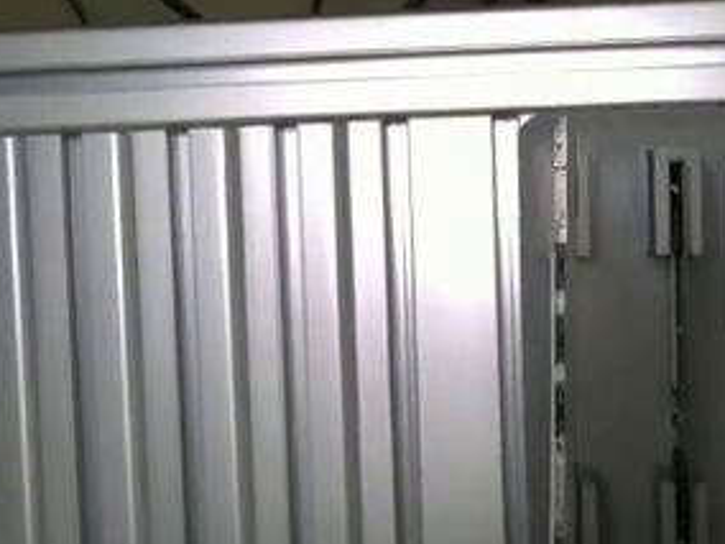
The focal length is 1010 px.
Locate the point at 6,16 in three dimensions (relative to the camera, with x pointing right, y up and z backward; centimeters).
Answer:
(-43.9, 31.9, -131.1)

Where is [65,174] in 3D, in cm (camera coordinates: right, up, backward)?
(-10.9, 3.6, -38.7)

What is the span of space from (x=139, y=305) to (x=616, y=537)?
0.632 feet

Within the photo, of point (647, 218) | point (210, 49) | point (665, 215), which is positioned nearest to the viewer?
point (665, 215)

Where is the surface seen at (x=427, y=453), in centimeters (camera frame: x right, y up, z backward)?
(2.4, -6.5, -36.1)

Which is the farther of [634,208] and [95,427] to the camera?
[95,427]

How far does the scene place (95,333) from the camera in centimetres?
38.5

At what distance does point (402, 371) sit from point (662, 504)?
103 mm

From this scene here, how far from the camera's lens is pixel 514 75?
35.4cm

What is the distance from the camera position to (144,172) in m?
0.378

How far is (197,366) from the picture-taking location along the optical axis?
0.382 meters

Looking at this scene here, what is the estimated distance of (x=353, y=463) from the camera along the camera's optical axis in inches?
14.57

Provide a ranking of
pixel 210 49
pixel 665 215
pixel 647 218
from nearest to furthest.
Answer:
pixel 665 215
pixel 647 218
pixel 210 49

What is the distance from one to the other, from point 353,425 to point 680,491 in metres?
0.119

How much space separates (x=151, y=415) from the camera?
0.381 m

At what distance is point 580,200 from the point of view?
0.342m

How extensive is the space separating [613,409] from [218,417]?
0.470 ft

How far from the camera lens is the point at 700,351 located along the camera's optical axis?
0.337 metres

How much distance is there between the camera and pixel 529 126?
350mm

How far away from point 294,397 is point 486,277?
0.083 meters

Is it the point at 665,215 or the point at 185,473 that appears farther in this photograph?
the point at 185,473

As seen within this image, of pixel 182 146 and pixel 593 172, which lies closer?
pixel 593 172

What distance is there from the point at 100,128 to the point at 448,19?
13.4cm
